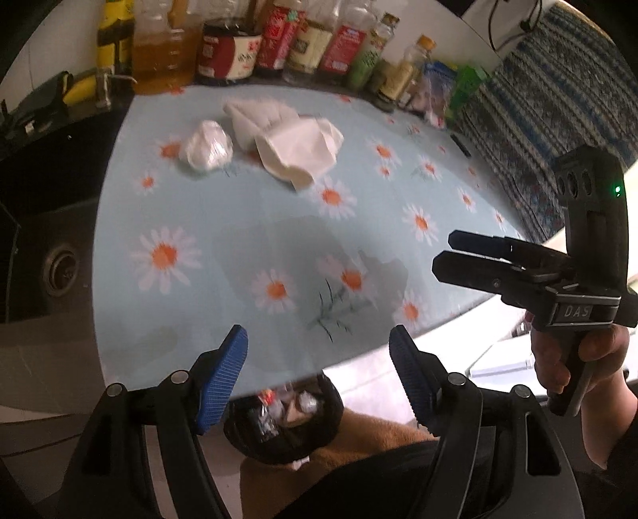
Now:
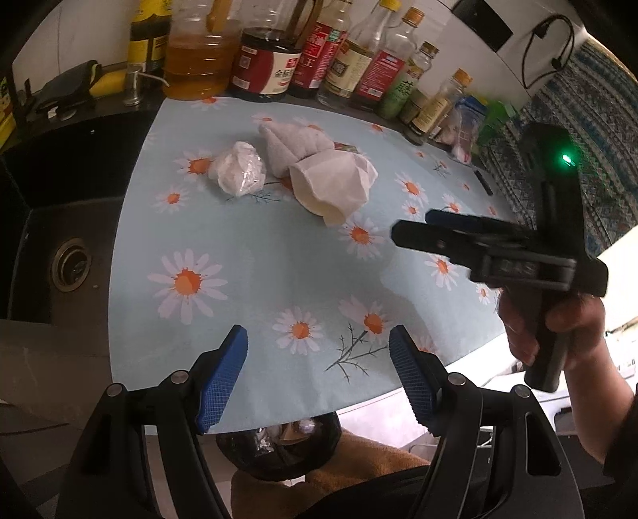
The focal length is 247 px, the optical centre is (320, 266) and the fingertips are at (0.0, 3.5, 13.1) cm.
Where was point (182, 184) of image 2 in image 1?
[155, 168]
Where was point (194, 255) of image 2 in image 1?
[169, 230]
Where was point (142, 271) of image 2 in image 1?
[122, 251]
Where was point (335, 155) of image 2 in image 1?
[299, 123]
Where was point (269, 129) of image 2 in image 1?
[233, 107]
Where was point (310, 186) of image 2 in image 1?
[276, 153]
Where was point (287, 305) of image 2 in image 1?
[262, 267]
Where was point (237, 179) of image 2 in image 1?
[205, 154]
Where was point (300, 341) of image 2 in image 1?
[277, 302]
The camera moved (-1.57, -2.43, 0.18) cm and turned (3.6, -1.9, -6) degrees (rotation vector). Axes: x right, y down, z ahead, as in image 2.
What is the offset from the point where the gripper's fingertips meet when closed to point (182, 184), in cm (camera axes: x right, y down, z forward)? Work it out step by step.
Same point in image 1: (155, 168)
Lens distortion: too large to triangulate
Estimated depth ≈ 21.6 cm
Right of the camera ≈ -14.2 cm
Down from the camera ≈ -8.4 cm
From the fingertips = (right, down, depth) − fingertips = (-14.2, -8.4, 21.6) − (0.0, 3.5, 13.1) = (-14.2, -11.9, 8.5) cm
Between the fingers? no
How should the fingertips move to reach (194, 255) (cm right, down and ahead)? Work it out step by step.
Same point in image 1: (169, 230)
Lens distortion: too large to triangulate
Estimated depth ≈ 19.5 cm
Right of the camera ≈ -11.0 cm
Down from the camera ≈ -1.0 cm
From the fingertips = (right, down, depth) − fingertips = (-11.0, -1.0, 19.5) − (0.0, 3.5, 13.1) = (-11.0, -4.5, 6.4) cm
Between the fingers? no
